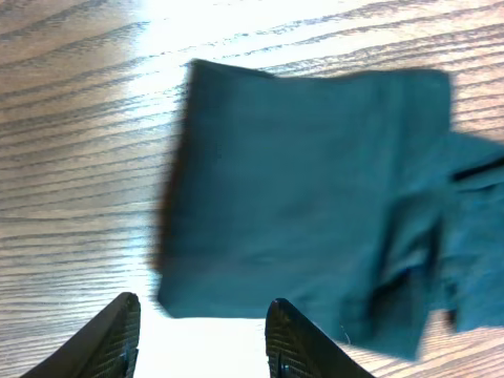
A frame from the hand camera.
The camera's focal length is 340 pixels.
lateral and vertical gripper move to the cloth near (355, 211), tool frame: right: 98 mm, down: 38 mm
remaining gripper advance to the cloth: 122 mm
